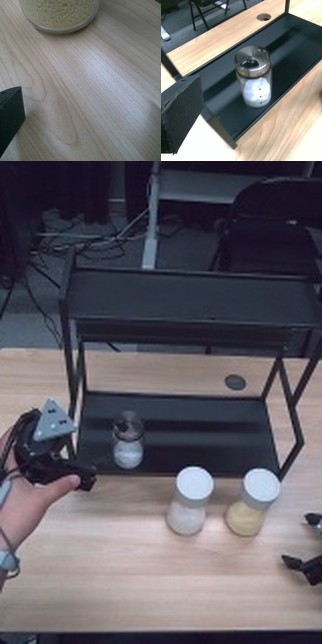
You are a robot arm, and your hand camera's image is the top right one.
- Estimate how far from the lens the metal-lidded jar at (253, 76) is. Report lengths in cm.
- Close to 21.3 centimeters.
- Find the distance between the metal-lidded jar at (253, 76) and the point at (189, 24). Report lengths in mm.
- 1870 millimeters or so.
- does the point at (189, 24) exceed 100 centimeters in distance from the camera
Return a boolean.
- True
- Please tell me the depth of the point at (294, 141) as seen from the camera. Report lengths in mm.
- Depth: 233 millimeters.
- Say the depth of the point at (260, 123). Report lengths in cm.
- Estimated at 26.1 centimeters.
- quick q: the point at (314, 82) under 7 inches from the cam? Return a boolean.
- False
